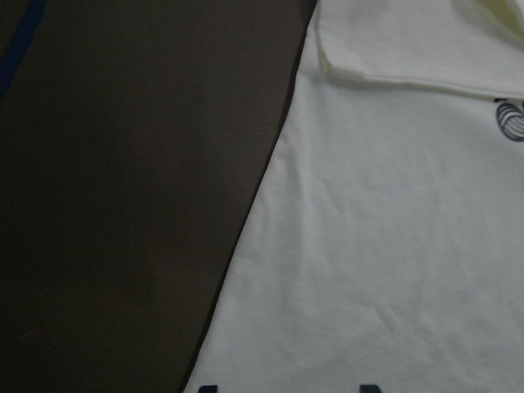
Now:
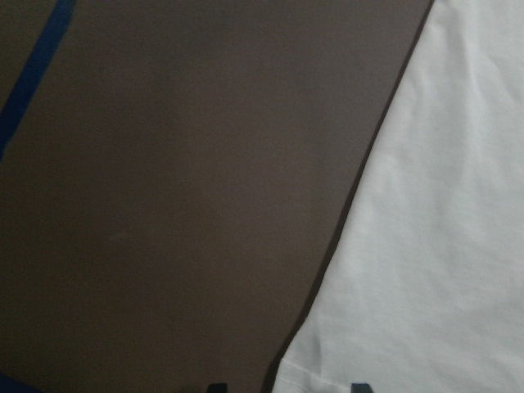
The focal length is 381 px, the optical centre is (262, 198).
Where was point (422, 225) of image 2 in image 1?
[272, 309]
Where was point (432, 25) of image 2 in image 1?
[276, 158]
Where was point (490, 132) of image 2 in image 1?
[320, 236]
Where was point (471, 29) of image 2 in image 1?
[305, 159]
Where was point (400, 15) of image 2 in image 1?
[253, 151]
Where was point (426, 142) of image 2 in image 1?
[274, 246]
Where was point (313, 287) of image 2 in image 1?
[193, 363]
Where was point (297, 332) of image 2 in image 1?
out of view
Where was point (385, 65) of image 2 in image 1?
[242, 190]
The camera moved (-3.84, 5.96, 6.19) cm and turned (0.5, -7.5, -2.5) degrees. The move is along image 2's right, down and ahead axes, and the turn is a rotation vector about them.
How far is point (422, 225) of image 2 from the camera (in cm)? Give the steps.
Same point in image 1: (272, 309)
Lens distortion: small
With the camera's turn undone = (272, 309) rotated by (-0.5, 7.5, 2.5) degrees = (317, 315)
Shift in x = 317 - 422 = -105 px
Pixels from centre = 317 - 262 = 55 px
Depth = (focal length · move right - pixels from centre · move ahead) / shift = (381 · (-3.84) - 55 · 6.19) / (-105) = (-1463.04 - 340.45) / (-105) = -1803.49 / (-105) = 17.2 cm
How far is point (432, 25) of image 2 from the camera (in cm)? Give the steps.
Same point in image 1: (276, 158)
Lens distortion: small
With the camera's turn undone = (276, 158) rotated by (-0.5, 7.5, 2.5) degrees = (328, 163)
Shift in y = 163 - 25 = 138 px
Pixels from centre = 163 - 198 = -35 px
Depth = (focal length · move down - pixels from centre · move ahead) / shift = (381 · 5.96 - (-35) · 6.19) / 138 = (2270.76 - (-216.65)) / 138 = 2487.41 / 138 = 18.0 cm
